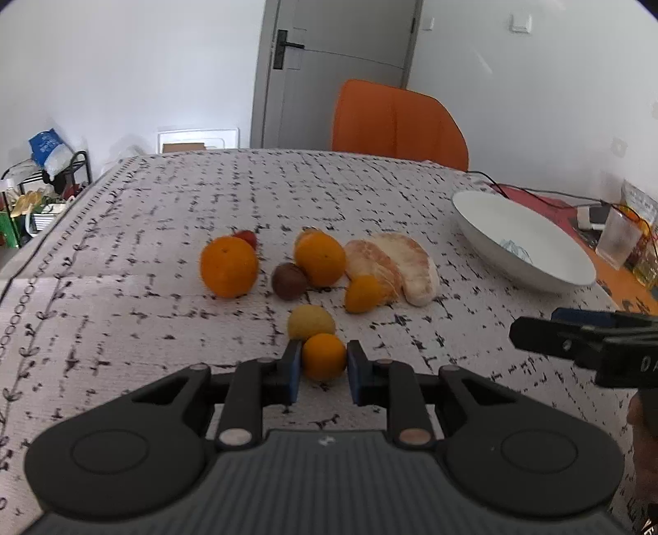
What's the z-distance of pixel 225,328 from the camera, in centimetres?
18.2
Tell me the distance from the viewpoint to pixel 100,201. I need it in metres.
0.291
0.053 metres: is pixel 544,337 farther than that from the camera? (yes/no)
yes
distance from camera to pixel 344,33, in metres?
1.292
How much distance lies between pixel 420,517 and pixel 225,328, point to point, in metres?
0.165
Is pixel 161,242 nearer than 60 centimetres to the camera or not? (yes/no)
yes
